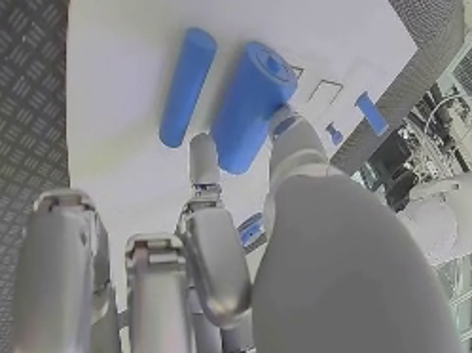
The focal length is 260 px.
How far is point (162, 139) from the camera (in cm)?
12.7
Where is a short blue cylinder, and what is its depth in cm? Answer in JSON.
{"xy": [198, 50], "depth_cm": 9.6}
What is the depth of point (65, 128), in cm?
9.7
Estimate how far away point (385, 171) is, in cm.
168.4
